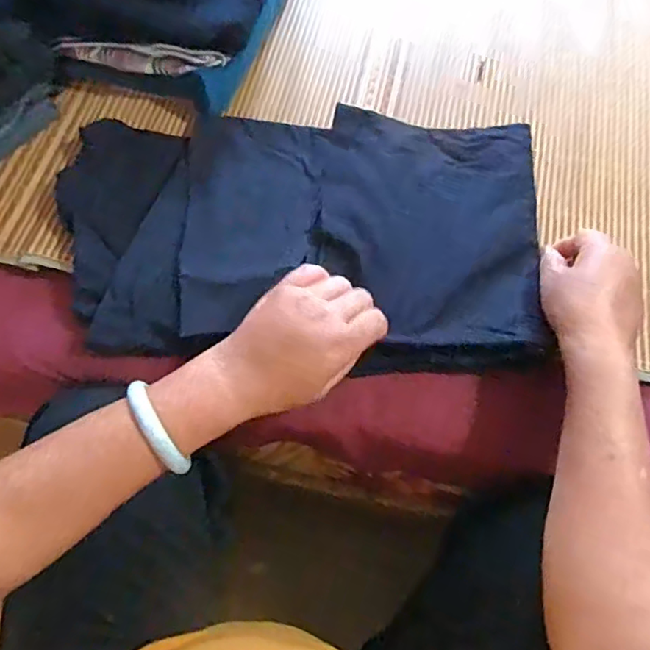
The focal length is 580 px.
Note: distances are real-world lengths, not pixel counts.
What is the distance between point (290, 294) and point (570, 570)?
0.874 feet

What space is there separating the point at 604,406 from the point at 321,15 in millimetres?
515

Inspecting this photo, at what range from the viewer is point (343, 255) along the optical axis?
1.643 ft

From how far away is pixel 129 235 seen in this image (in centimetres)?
50.9

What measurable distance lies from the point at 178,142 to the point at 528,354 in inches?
14.66

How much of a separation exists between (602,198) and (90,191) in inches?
19.22

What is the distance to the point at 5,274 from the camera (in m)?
0.53

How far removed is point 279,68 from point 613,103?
356 mm

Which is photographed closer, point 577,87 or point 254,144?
point 254,144

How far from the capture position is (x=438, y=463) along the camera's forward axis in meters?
0.50

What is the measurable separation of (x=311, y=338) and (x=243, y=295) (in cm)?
11.6

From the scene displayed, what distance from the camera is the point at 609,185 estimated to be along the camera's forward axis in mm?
584

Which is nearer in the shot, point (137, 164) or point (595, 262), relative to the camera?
point (595, 262)

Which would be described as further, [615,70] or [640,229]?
[615,70]

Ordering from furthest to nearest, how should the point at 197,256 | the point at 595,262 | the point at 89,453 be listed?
the point at 197,256, the point at 595,262, the point at 89,453

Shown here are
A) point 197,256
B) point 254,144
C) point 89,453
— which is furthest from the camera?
point 254,144

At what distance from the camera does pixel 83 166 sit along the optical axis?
20.45 inches

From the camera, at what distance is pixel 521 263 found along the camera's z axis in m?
0.50

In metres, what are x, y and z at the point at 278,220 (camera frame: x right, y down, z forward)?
(-0.042, -0.094, 0.524)

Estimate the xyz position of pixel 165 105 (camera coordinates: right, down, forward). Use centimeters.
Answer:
(-16.9, -23.2, 61.2)

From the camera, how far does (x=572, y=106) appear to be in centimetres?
61.2

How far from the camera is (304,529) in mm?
827

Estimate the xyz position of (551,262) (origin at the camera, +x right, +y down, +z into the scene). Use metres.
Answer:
(0.189, -0.052, 0.484)
